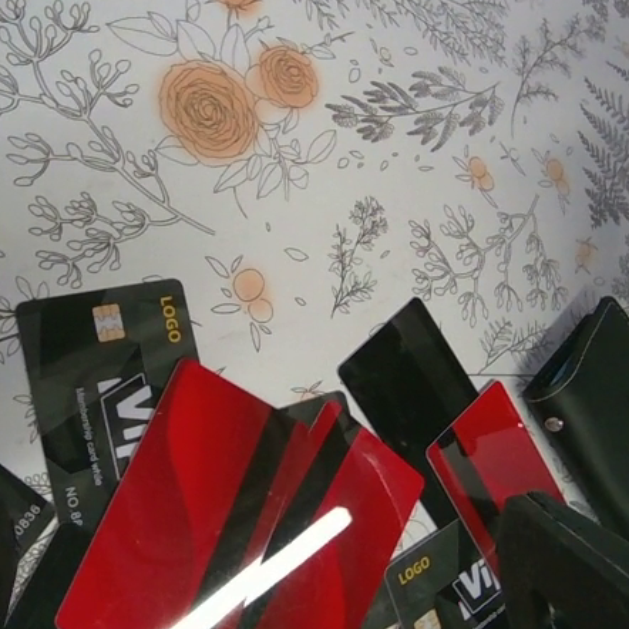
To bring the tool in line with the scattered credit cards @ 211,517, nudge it left.
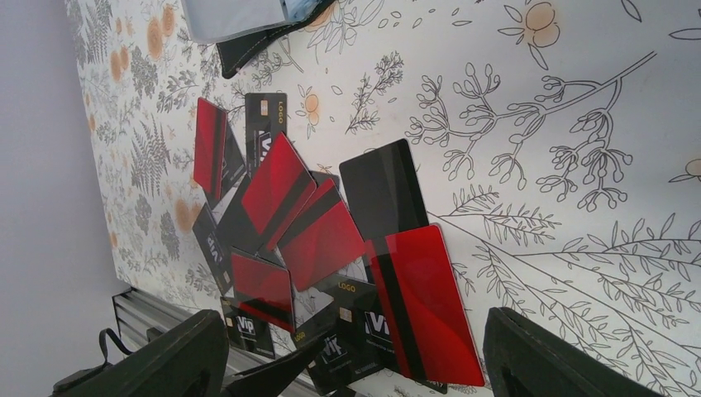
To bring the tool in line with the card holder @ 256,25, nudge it left.
